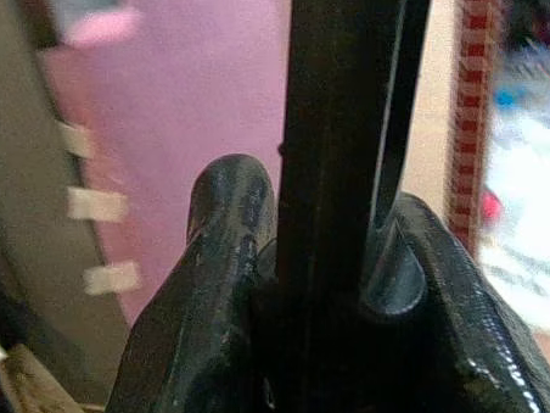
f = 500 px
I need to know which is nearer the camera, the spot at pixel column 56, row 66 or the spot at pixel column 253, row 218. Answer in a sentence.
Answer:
Between the spot at pixel column 56, row 66 and the spot at pixel column 253, row 218, the one that comes first in depth is the spot at pixel column 253, row 218.
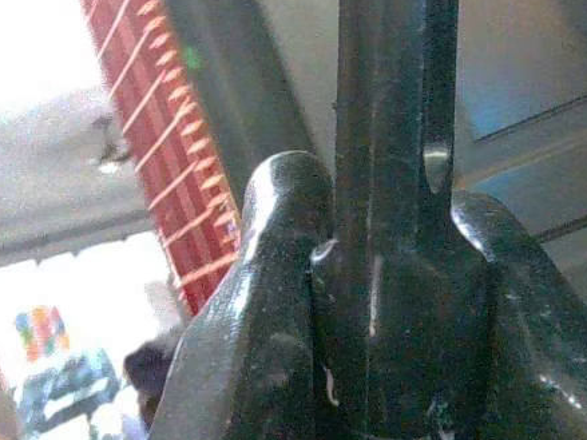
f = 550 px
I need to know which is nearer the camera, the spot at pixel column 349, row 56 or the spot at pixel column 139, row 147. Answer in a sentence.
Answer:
Between the spot at pixel column 349, row 56 and the spot at pixel column 139, row 147, the one that comes first in depth is the spot at pixel column 349, row 56.
